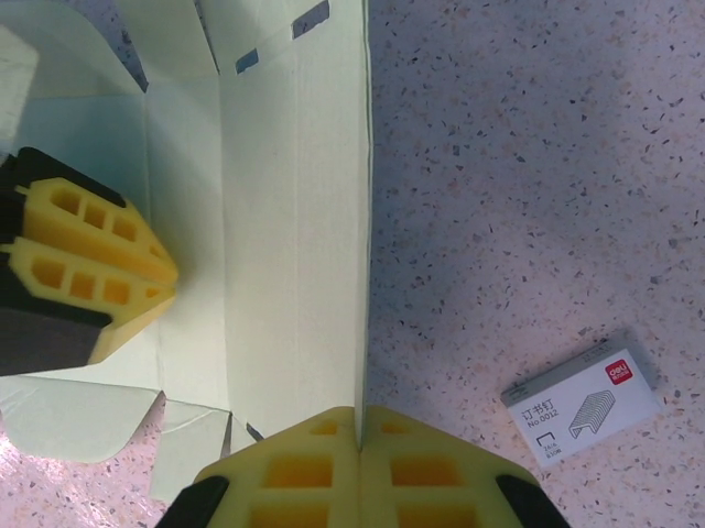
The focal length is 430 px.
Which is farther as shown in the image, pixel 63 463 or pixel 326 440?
pixel 63 463

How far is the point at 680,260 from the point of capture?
18.4 centimetres

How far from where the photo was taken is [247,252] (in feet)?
0.572

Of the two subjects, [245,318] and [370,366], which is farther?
[370,366]

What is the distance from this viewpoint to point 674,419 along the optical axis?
0.188m

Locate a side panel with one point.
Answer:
(292, 220)

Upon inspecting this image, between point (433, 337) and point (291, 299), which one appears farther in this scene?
point (433, 337)

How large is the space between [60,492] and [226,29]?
0.245 metres

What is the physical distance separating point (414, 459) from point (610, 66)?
0.190 metres

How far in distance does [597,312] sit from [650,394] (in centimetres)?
3.8

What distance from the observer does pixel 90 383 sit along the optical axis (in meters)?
0.216

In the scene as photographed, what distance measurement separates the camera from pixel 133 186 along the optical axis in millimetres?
202

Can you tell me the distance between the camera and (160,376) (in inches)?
8.22

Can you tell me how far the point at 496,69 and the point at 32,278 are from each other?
19.4cm

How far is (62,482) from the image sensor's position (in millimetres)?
225

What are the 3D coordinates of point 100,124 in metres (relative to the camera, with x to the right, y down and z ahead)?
(-0.119, -0.067, 0.200)

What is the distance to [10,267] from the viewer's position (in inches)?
5.09

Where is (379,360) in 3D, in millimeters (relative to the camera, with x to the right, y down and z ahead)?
(12, 43, 203)
